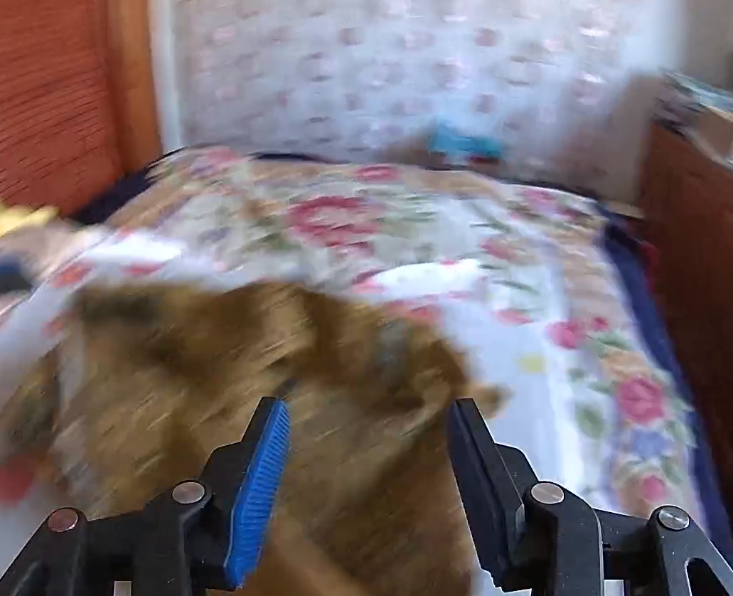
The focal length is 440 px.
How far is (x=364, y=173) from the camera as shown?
4.312 ft

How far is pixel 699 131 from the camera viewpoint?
1170 millimetres

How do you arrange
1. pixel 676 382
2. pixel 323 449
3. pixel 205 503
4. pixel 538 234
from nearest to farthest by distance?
pixel 205 503 < pixel 323 449 < pixel 676 382 < pixel 538 234

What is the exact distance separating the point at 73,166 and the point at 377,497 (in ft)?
4.208

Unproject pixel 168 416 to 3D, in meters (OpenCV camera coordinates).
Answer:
(-0.103, 0.061, 0.207)

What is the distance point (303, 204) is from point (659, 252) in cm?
136.3

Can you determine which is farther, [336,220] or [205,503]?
[336,220]

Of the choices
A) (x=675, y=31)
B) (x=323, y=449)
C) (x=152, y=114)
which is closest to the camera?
(x=323, y=449)

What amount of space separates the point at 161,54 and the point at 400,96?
124.4cm

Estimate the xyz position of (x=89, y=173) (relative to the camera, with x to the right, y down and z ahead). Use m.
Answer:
(-0.828, -0.375, 1.096)

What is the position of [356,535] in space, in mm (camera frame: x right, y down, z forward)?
(-4, 103, 171)

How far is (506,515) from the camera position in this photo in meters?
0.070

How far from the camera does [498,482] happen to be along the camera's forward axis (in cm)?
7.9

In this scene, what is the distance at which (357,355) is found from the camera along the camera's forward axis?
0.794ft

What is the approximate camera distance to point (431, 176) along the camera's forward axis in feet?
4.310

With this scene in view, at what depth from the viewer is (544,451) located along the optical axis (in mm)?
248

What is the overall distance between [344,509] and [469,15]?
1885 millimetres

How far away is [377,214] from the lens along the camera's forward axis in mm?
1098

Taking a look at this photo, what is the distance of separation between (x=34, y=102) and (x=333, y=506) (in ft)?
3.982

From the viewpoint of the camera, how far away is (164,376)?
0.226 metres

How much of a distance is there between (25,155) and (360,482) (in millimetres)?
1177

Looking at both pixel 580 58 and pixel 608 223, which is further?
pixel 580 58

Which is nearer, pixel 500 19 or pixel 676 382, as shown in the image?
pixel 676 382
